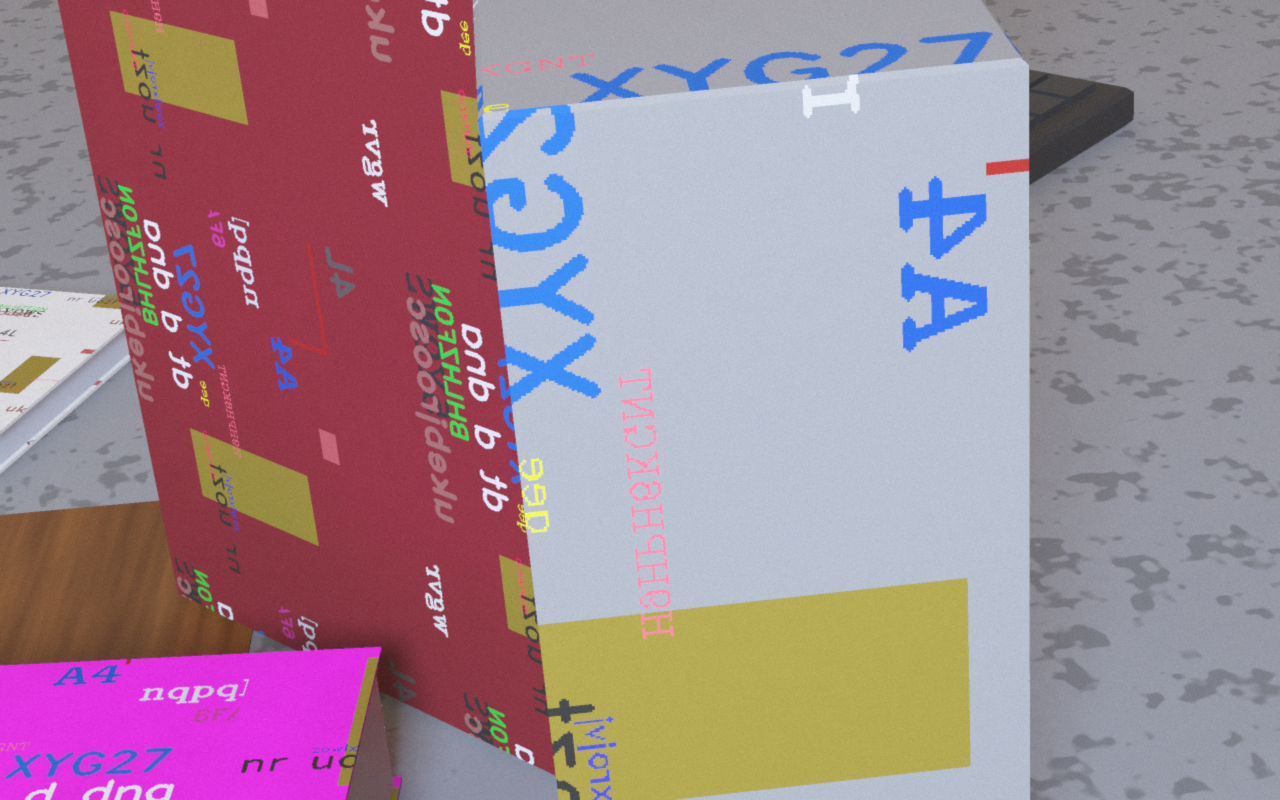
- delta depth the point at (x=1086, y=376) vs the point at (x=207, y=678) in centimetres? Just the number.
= 16.1
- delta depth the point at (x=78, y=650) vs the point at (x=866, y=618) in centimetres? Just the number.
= 22.6
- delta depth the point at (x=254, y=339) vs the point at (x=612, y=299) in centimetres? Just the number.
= 20.2
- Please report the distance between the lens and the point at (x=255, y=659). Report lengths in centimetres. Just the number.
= 47.1
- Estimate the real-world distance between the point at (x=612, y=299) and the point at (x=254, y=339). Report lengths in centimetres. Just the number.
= 21.7
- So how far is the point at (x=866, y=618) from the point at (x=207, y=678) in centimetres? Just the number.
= 19.3
